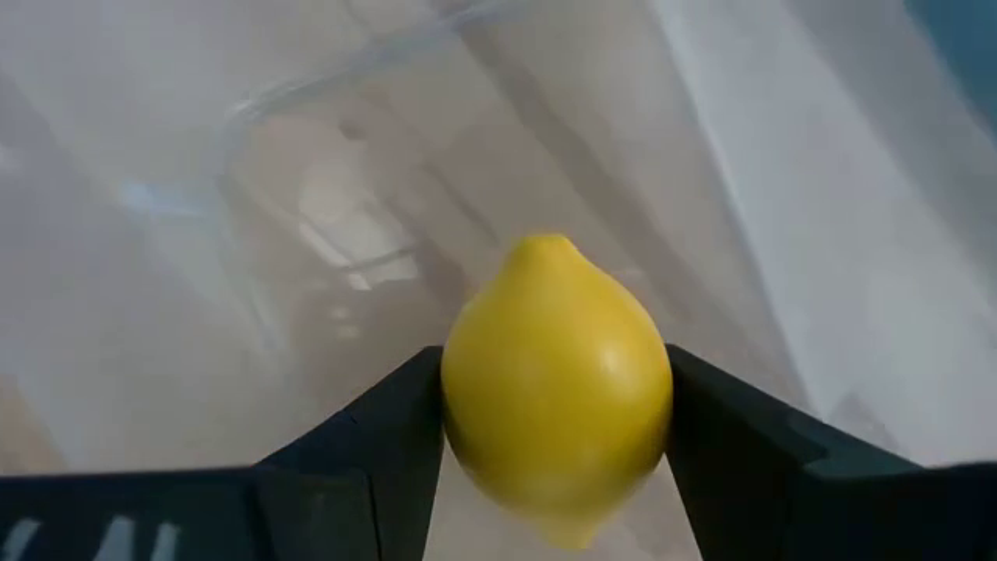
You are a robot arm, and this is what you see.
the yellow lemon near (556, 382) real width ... 4.3 centimeters
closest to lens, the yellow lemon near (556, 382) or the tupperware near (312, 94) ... the yellow lemon
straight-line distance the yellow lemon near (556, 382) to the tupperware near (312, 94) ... 9.2 centimeters
